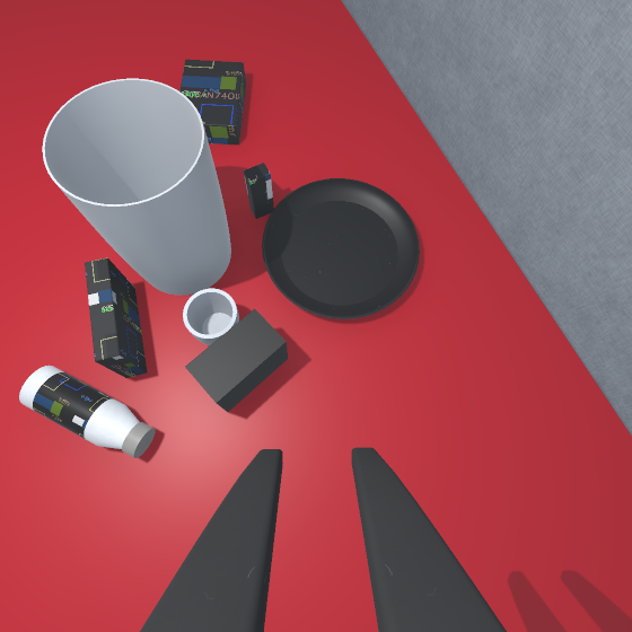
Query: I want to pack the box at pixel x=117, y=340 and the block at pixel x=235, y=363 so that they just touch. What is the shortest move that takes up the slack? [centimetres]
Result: About 6 cm
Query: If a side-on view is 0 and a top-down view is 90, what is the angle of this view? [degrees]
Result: About 70 degrees
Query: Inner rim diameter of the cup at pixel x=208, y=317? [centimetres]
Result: About 4 cm
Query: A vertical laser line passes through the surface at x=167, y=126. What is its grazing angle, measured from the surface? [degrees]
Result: About 1 degree
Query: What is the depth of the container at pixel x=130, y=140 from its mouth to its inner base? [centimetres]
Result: About 17 cm
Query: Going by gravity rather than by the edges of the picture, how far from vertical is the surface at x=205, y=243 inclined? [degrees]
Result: About 2 degrees
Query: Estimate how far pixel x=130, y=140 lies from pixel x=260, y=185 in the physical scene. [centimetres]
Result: About 13 cm
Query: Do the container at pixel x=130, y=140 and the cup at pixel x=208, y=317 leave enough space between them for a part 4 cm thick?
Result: No
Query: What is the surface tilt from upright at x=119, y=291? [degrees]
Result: About 0 degrees
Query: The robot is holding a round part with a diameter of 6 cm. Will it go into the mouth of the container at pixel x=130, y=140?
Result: Yes
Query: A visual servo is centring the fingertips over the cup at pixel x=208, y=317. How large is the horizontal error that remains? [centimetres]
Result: About 17 cm
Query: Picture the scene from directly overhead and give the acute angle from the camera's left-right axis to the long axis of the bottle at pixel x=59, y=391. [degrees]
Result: About 26 degrees
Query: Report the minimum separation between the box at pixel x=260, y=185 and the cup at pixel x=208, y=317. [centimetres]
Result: About 11 cm
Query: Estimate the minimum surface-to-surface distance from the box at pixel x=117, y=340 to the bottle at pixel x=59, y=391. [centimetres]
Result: About 2 cm
